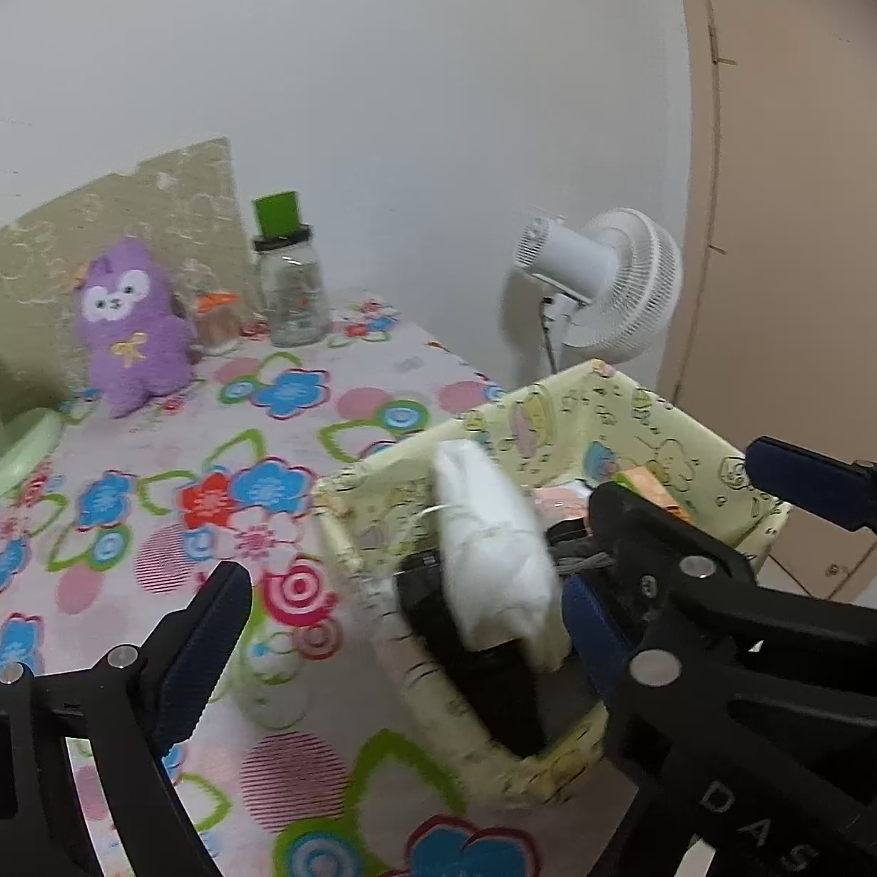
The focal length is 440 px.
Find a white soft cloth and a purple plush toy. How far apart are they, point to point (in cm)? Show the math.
White soft cloth: pixel (499, 575), depth ≈ 12.5 cm
Purple plush toy: pixel (131, 330), depth ≈ 42.1 cm
Gap in the image plane ≈ 38.1 cm
Depth gap = 42.1 - 12.5 = 29.6 cm
Distance = √(gap in the image plane² + depth gap²) = √(38.1² + 29.6²) = 48.2 cm
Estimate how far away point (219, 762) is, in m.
0.176
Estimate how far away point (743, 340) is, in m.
0.831
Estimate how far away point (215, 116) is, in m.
0.413
